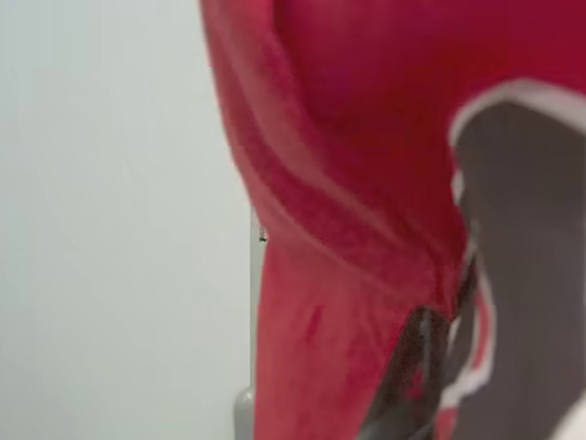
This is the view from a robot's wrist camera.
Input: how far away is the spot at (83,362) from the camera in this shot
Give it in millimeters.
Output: Around 593 millimeters.
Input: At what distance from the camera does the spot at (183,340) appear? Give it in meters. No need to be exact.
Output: Looks like 0.67 meters.
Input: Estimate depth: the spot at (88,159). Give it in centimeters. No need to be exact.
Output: 55 centimeters or so.
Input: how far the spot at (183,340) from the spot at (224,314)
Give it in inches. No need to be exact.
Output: Close to 2 inches.
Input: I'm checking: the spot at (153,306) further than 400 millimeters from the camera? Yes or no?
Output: Yes
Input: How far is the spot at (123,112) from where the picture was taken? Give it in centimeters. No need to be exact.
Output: Roughly 57 centimeters from the viewpoint.
